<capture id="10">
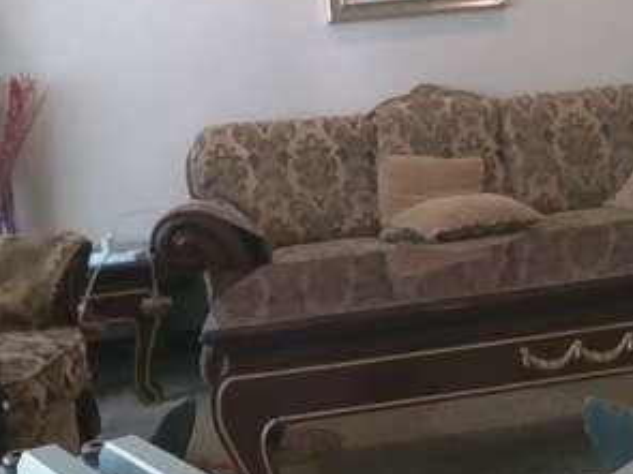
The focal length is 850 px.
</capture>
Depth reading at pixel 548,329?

Around 1.69 metres.

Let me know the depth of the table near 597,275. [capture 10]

1.68 metres or so.

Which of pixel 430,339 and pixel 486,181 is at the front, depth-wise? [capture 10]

Looks like pixel 430,339.

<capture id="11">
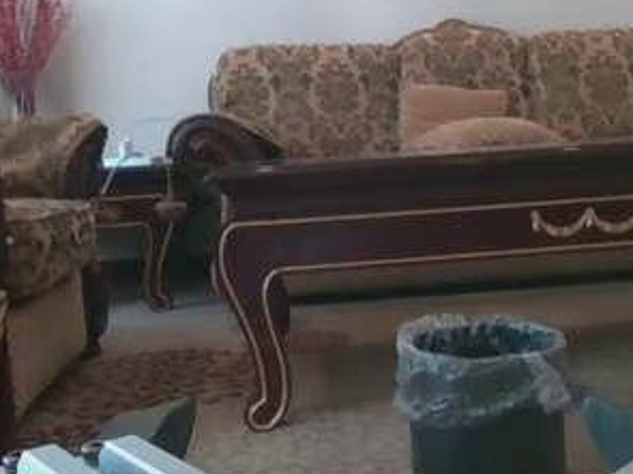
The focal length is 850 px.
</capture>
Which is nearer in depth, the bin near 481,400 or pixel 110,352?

The bin near 481,400, by the look of it.

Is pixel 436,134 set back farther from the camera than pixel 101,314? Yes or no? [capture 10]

Yes

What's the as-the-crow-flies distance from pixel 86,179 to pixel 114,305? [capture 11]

~0.88 metres

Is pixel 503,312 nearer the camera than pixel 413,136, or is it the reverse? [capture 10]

Pixel 503,312 is closest.

